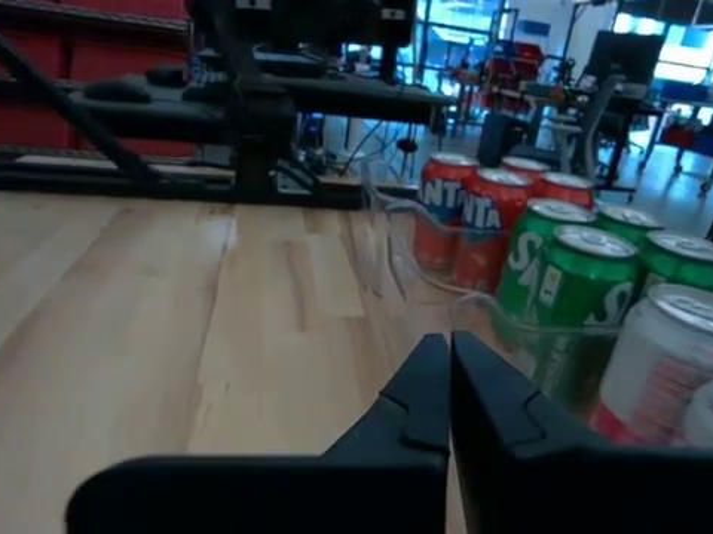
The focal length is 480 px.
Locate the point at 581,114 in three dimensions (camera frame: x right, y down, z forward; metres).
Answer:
(1.634, -1.106, 3.383)

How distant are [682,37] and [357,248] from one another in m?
5.535

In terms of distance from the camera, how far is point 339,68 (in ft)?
3.543

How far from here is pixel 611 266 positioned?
299 mm

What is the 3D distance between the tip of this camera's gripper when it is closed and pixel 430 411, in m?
0.041

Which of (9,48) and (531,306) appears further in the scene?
(9,48)

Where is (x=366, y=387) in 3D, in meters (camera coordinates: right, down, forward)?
(0.008, 0.089, 0.354)

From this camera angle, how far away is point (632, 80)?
11.119 ft

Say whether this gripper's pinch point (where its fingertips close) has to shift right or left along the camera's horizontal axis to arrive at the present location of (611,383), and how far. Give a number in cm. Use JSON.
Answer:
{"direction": "right", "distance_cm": 12.2}

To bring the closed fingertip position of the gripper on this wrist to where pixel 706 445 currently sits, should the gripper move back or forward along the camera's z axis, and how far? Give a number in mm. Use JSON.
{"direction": "forward", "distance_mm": 67}

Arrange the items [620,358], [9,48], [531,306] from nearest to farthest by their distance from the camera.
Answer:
[620,358] → [531,306] → [9,48]

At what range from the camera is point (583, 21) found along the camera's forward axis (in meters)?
4.494

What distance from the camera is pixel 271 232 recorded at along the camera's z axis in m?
0.610

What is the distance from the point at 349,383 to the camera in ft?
1.167

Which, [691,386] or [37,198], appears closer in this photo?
[691,386]

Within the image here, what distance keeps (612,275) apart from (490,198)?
172 millimetres

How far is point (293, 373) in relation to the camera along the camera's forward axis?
361 millimetres

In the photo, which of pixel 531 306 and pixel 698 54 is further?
pixel 698 54

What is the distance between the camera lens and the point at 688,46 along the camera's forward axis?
4.494 meters

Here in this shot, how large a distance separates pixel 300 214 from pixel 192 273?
0.751 feet

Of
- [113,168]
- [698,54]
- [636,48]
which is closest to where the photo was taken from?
[113,168]

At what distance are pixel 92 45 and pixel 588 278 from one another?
8.693ft

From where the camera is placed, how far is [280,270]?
1.691ft

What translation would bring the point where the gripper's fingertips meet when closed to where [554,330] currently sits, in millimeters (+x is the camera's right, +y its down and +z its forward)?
(116, 24, 210)

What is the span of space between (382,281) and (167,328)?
0.716ft

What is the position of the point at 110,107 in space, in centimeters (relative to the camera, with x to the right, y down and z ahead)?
(-45.9, -29.9, 93.2)

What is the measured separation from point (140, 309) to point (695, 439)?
39.9cm
